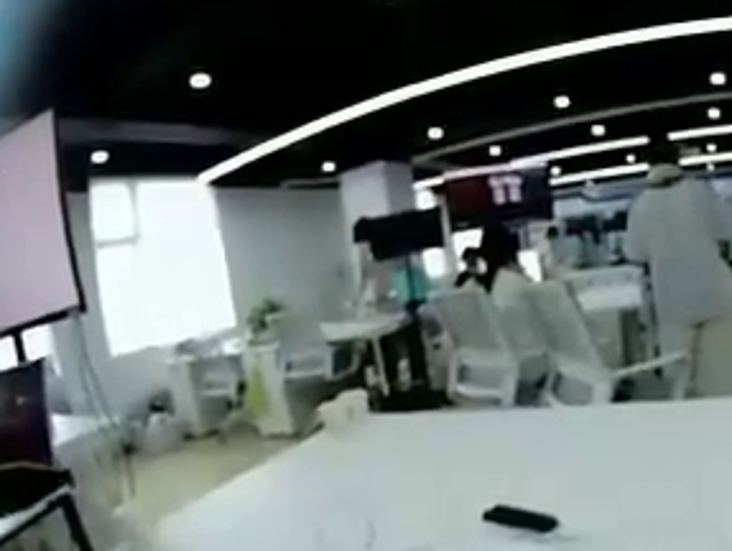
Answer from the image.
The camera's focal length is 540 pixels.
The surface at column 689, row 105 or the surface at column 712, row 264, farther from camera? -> The surface at column 689, row 105
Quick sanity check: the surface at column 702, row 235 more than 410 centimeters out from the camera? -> No
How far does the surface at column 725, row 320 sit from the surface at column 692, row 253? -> About 37 centimeters
